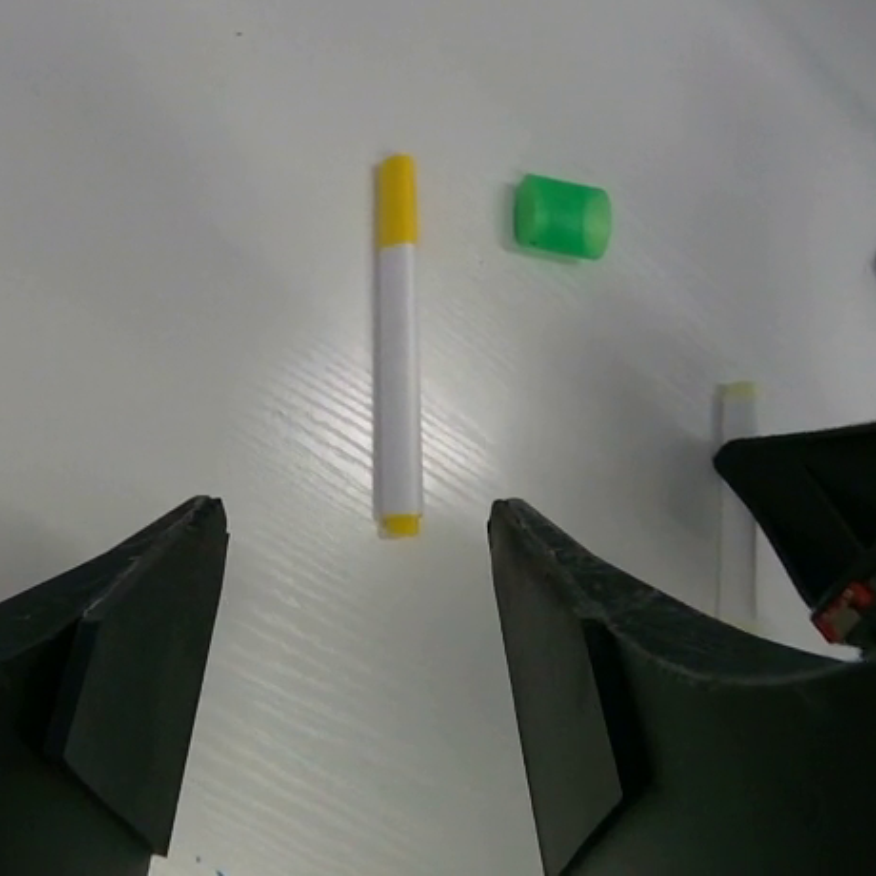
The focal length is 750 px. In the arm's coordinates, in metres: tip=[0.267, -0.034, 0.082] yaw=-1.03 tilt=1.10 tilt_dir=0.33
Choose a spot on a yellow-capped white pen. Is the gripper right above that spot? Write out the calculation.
Yellow-capped white pen: at (398, 341)
Where the gripper would land: (265, 525)
Gap right in the image ≈ 0.041 m
Gap up in the image ≈ 0.058 m
Image right, in the arm's axes = (cos(yaw), sin(yaw)) = (cos(-1.03), sin(-1.03)) = (0.515, -0.857)
Image up, in the arm's axes = (-sin(yaw), cos(yaw)) = (0.857, 0.515)
Move = gap right × image right + gap up × image up = 0.041 × (0.515, -0.857) + 0.058 × (0.857, 0.515) = (0.071, -0.005) m
Target = tip + move = (0.267, -0.034) + (0.071, -0.005) = (0.338, -0.039) m
Distance to move = √(0.071² + (-0.005)²) = 0.071 m
Lined up (within 0.02 m)? 0.071 ≥ 0.02, so no
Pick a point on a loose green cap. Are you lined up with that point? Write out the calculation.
Loose green cap: at (560, 216)
Where the gripper would land: (265, 525)
Gap right in the image ≈ 0.096 m
Gap up in the image ≈ 0.105 m
Image right, in the arm's axes = (cos(yaw), sin(yaw)) = (cos(-1.03), sin(-1.03)) = (0.515, -0.857)
Image up, in the arm's axes = (-sin(yaw), cos(yaw)) = (0.857, 0.515)
Move = gap right × image right + gap up × image up = 0.096 × (0.515, -0.857) + 0.105 × (0.857, 0.515) = (0.139, -0.028) m
Target = tip + move = (0.267, -0.034) + (0.139, -0.028) = (0.406, -0.062) m
Distance to move = √(0.139² + (-0.028)²) = 0.142 m
Lined up (within 0.02 m)? 0.142 ≥ 0.02, so no
